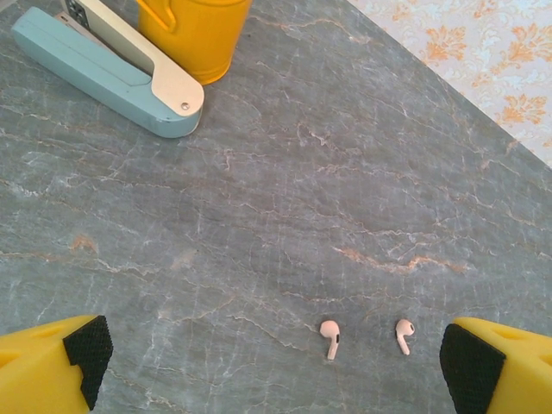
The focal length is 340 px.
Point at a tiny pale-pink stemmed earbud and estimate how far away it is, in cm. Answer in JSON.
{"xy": [329, 328], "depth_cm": 29.9}
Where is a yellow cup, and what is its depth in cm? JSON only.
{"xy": [196, 32], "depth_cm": 26.6}
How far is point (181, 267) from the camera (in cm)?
27.9
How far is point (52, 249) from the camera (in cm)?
25.0
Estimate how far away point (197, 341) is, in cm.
26.7
